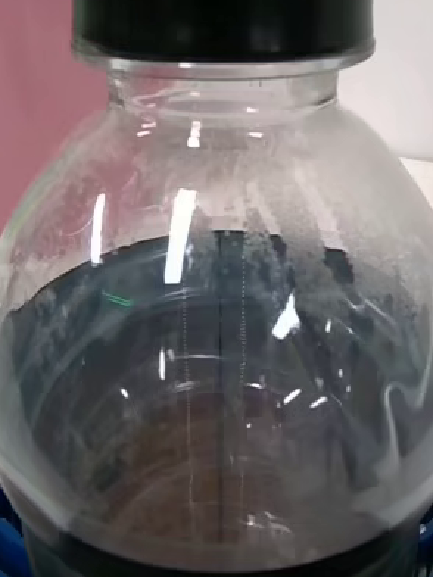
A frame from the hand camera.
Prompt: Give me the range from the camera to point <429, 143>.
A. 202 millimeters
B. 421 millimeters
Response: B.

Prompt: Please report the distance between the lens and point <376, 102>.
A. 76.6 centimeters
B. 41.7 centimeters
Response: B.

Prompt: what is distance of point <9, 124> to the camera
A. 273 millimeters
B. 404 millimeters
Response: A.

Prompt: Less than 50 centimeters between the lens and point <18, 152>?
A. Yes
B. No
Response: A.

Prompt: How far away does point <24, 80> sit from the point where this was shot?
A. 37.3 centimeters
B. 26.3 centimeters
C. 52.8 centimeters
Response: B.

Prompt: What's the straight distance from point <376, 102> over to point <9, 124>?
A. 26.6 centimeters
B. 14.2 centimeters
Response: A.

